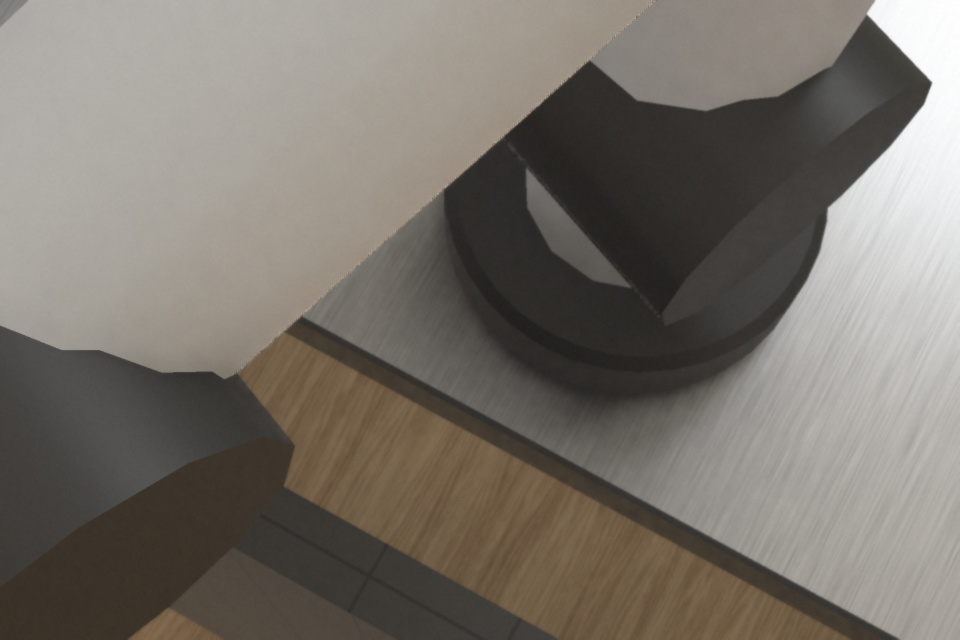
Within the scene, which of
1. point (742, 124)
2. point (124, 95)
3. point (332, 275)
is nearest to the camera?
point (124, 95)

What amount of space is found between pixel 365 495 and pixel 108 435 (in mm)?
976

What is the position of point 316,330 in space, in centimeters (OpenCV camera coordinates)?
(-5.5, 0.4, 56.8)

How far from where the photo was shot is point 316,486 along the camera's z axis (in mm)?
1241

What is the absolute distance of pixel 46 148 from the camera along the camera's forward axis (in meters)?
0.270

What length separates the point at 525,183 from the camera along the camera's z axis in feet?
1.788

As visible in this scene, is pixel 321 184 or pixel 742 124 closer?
pixel 321 184

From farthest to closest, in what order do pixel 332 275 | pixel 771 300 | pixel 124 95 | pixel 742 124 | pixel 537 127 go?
pixel 771 300 > pixel 537 127 > pixel 742 124 > pixel 332 275 > pixel 124 95

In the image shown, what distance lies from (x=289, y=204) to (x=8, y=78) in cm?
5.1

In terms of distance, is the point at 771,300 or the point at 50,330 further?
the point at 771,300

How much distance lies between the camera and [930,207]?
0.582 metres

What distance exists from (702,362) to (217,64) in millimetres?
296

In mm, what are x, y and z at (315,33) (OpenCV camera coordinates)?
(-25, -44, 263)

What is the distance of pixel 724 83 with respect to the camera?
1.325 ft

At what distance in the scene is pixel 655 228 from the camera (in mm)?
427

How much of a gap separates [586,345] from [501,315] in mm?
29

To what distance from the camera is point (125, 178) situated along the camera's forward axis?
0.268 meters

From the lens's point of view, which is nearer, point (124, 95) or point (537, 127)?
point (124, 95)

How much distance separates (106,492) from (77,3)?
0.079 m

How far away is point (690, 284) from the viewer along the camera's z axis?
1.437ft

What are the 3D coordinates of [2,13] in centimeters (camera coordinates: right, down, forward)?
(-16.8, -10.8, 59.8)

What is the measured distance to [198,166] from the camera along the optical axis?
0.268 meters

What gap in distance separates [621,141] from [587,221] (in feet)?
0.100
